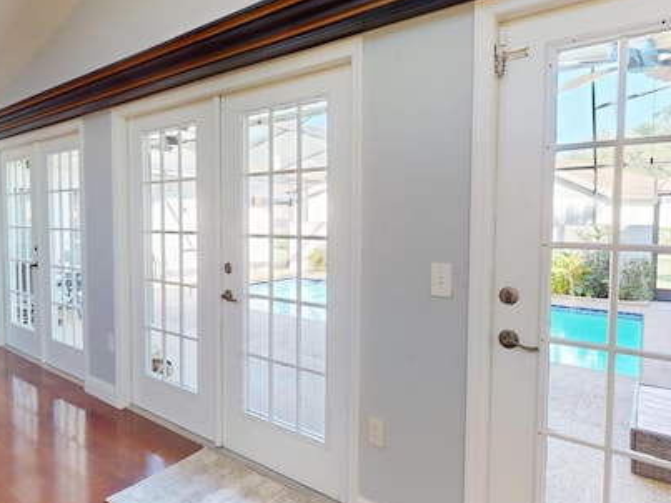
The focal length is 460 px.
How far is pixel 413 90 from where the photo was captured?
1712mm

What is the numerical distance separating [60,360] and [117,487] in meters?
1.94

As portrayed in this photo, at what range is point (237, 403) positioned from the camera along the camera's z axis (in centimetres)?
242

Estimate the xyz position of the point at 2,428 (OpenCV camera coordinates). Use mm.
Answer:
(-2001, 1063, 2604)

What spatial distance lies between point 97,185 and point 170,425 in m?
1.68

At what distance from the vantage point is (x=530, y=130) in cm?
156

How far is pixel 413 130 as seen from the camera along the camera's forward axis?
1720 millimetres

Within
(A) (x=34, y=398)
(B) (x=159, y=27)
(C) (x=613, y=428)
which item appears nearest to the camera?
(C) (x=613, y=428)

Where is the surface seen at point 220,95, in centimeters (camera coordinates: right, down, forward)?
(-61, -82, 234)

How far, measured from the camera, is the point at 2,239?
4.11 m

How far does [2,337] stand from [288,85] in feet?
13.2

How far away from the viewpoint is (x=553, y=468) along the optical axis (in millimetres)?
1628

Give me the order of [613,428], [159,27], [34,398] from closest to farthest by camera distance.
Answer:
[613,428] → [159,27] → [34,398]

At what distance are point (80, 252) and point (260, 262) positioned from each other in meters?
1.85

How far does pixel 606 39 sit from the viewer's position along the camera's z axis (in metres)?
1.46

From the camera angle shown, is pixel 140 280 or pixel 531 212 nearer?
pixel 531 212

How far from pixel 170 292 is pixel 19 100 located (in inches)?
91.6

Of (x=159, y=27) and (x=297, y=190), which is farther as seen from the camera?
(x=159, y=27)

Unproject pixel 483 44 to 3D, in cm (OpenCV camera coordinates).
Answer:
(49, -69, 156)

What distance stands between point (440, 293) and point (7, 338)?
4401 mm

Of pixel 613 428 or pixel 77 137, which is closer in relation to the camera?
pixel 613 428

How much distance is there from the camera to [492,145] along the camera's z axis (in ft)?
5.20

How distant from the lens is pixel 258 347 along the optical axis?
7.62 feet
